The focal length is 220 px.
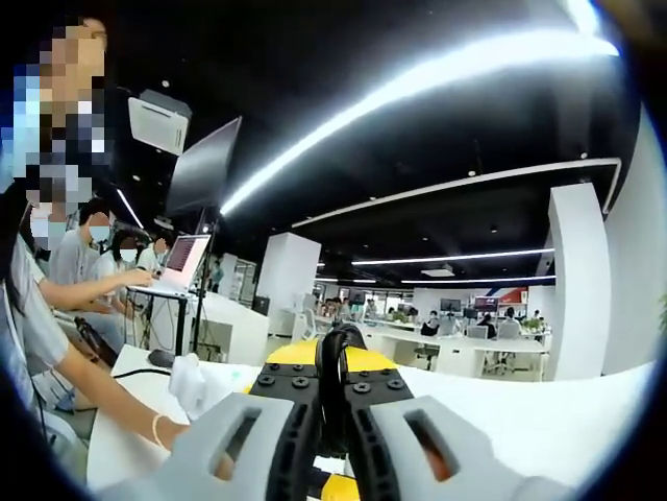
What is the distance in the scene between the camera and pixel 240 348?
1.91 metres

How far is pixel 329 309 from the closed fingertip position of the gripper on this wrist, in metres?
4.39

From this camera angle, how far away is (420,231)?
156.38 inches

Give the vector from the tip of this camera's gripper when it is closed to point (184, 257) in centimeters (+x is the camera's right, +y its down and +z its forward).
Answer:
(-64.9, -1.6, 66.7)

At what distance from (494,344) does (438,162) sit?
2.33 m

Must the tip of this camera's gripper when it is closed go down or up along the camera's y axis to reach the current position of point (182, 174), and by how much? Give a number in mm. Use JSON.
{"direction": "up", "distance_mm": 421}

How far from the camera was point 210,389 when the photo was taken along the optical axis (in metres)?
0.14

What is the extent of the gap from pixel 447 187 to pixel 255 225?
4539 mm

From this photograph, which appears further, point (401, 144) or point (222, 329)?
point (401, 144)

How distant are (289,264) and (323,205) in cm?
171.2

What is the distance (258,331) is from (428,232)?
3.39 meters

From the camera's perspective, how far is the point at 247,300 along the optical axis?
16.168 ft

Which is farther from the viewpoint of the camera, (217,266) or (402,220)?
(217,266)

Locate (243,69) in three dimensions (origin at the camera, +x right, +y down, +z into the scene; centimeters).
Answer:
(-91.6, -183.0, 155.1)

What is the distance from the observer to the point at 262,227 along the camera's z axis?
546.1 cm

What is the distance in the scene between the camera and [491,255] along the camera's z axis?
382.1cm

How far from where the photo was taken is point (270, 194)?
3.99m

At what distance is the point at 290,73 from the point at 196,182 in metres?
1.68

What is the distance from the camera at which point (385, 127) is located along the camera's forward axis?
2114 millimetres

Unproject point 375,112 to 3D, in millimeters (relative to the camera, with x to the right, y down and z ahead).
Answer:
(446, -1414, 1945)

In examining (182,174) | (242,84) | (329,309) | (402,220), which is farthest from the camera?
(329,309)

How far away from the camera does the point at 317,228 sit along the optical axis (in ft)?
16.06

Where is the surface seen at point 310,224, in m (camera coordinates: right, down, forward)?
(-0.503, -0.513, 4.831)

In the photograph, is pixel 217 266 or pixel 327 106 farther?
pixel 217 266

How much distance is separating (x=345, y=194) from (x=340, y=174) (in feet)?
1.66

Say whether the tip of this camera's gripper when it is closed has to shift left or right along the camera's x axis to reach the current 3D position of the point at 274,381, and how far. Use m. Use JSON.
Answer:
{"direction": "left", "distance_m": 0.033}

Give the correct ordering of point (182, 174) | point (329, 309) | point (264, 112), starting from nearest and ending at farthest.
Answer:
point (182, 174)
point (264, 112)
point (329, 309)
